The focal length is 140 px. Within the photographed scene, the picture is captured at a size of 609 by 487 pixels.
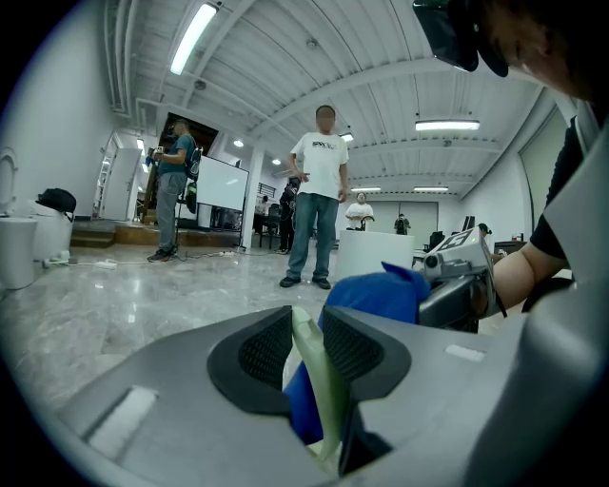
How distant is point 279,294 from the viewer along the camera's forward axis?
102.2 centimetres

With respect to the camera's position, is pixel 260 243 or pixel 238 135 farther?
pixel 260 243

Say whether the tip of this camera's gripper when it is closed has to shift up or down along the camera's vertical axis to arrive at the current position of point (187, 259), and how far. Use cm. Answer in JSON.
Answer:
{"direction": "down", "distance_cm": 20.7}

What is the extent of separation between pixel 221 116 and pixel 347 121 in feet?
8.599

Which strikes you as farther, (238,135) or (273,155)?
(273,155)

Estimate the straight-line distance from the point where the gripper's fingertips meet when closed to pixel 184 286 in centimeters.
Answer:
116.4

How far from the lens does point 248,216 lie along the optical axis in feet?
10.280

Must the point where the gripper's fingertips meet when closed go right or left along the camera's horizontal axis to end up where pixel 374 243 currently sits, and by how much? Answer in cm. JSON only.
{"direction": "right", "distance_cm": 63.4}

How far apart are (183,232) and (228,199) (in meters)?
1.064

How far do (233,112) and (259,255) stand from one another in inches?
117.68

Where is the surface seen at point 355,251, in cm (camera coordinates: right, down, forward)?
(49.1, 13.2, 137.7)

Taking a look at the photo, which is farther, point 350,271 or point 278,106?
point 278,106

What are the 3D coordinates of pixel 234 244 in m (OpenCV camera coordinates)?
(-1.578, 0.146, 2.965)

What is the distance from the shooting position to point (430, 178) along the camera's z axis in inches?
138.26

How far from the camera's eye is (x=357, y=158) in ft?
11.893

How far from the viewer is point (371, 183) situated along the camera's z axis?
465.7 centimetres

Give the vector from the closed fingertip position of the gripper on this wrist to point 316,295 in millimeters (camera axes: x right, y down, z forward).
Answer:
(73, 396, 967)

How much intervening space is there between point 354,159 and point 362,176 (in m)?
1.208

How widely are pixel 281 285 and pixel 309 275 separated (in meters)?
0.499

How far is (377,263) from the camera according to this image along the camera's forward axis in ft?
4.093

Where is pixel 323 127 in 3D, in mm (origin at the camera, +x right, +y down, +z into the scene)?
(162, -1055, 1162)

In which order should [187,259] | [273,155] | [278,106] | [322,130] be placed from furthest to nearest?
[273,155] → [278,106] → [187,259] → [322,130]

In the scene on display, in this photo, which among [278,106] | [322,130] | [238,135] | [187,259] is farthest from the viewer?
[238,135]

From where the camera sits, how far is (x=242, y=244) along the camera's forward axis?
3.035m

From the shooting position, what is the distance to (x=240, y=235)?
292.7 centimetres

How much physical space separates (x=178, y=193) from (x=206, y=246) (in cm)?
147.8

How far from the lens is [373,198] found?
4912 millimetres
